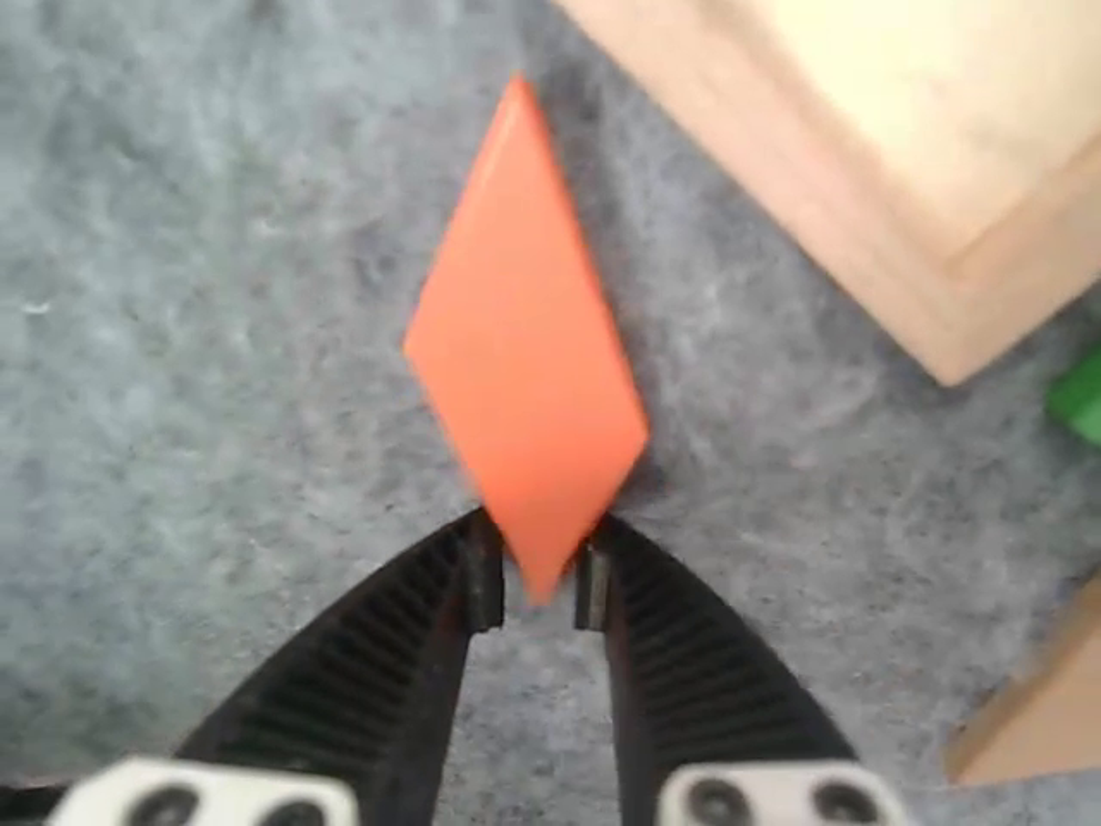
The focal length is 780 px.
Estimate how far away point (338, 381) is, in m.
0.108
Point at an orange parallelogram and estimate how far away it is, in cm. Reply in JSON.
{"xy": [525, 396], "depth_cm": 9.9}
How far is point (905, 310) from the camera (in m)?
0.091
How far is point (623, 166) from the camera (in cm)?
9.3
